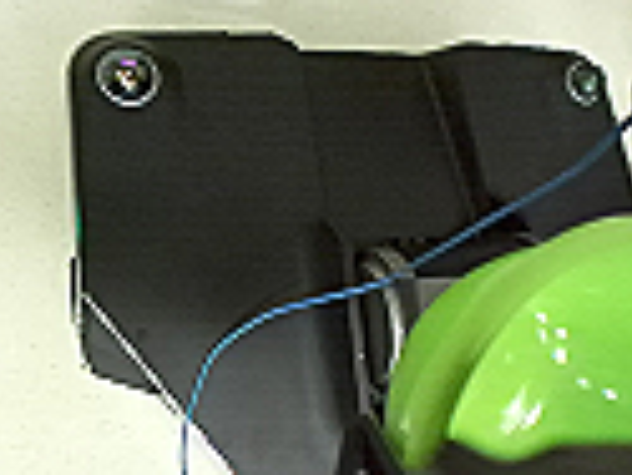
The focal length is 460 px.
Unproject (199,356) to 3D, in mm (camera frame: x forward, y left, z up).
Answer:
(381, 97, -99)

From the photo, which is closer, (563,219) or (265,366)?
(265,366)

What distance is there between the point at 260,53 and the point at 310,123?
88 mm

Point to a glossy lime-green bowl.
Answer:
[568,346]

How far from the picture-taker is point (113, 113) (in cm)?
41.0

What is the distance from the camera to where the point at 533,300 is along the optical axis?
13.2cm

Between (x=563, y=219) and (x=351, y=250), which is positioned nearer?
(x=351, y=250)

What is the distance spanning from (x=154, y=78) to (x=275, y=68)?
11.9 cm

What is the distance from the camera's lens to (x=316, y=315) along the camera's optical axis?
0.402 metres

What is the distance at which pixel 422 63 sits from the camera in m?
0.573

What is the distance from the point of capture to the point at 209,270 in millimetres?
400

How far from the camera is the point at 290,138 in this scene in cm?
44.7

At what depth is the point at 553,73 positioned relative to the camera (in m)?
0.581

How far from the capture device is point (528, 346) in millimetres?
143

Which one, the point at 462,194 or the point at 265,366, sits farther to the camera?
the point at 462,194

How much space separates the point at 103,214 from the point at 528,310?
1.168ft

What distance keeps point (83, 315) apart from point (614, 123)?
664 millimetres

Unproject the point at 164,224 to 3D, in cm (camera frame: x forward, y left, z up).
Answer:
(40.2, 13.4, 1.1)
